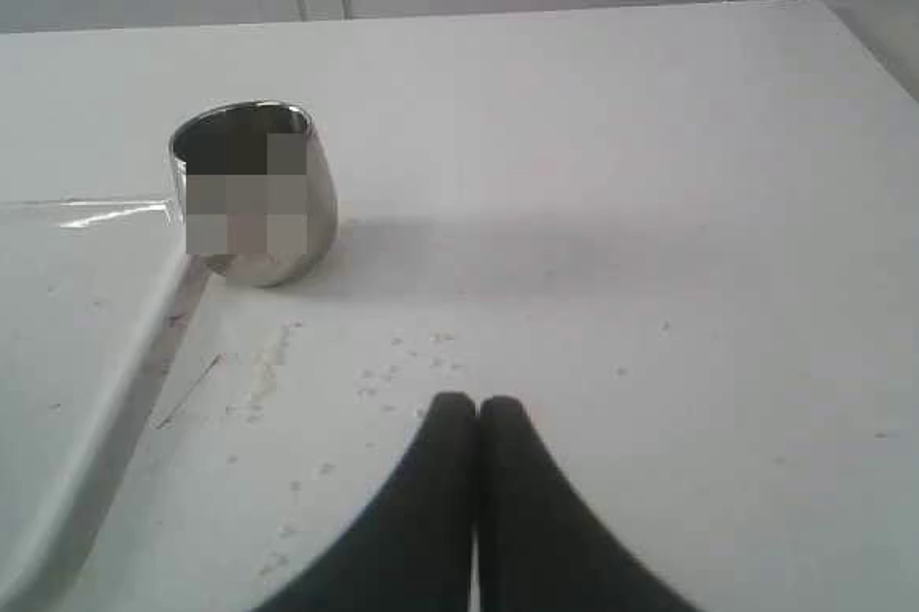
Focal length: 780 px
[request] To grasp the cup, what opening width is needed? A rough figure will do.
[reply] 0.07 m
